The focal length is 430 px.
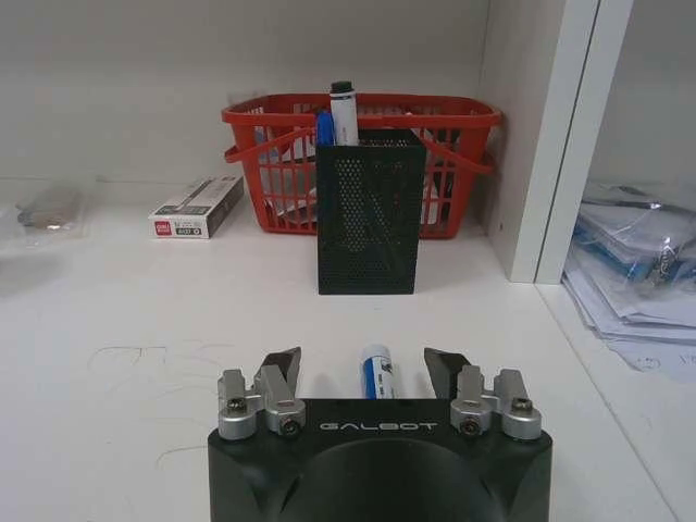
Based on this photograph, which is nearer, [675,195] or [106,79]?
[675,195]

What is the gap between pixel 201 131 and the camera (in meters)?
0.547

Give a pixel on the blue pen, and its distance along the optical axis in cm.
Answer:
(377, 373), 21.8 cm

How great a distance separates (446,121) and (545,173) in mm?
90

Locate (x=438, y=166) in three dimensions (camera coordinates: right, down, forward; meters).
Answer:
(0.082, -0.083, 0.362)

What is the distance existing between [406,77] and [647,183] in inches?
12.77

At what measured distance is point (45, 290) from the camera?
0.325 metres

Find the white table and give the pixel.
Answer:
[132, 360]

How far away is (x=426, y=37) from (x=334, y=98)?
0.282 m

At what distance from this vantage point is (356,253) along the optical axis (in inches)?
11.97

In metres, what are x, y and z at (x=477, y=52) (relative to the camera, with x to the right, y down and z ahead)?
(0.152, -0.238, 0.475)

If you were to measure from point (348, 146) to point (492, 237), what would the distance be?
0.193 meters

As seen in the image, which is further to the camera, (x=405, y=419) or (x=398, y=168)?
(x=398, y=168)

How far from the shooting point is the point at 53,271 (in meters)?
0.353

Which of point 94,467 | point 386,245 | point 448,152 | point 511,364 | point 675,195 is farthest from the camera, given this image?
point 675,195

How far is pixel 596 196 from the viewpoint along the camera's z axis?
42.9cm

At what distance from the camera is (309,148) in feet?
1.179

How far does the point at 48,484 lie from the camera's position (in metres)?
0.180

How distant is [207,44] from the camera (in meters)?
0.499
